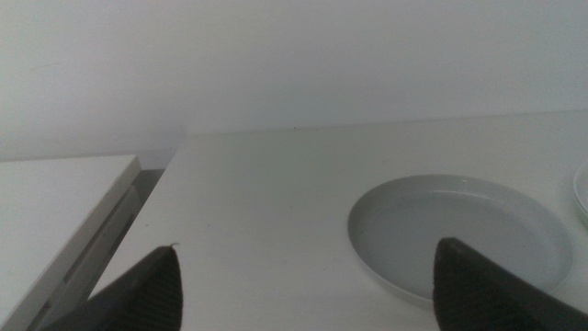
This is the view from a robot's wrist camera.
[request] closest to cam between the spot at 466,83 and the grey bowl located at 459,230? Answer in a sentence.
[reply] Comparing the spot at 466,83 and the grey bowl located at 459,230, the smaller distance from the camera belongs to the grey bowl located at 459,230.
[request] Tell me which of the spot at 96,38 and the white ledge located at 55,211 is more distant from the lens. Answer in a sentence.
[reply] Between the spot at 96,38 and the white ledge located at 55,211, the object deeper in the scene is the spot at 96,38.
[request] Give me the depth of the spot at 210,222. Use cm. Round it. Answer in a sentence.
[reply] The distance between the lens and the spot at 210,222 is 44 cm.
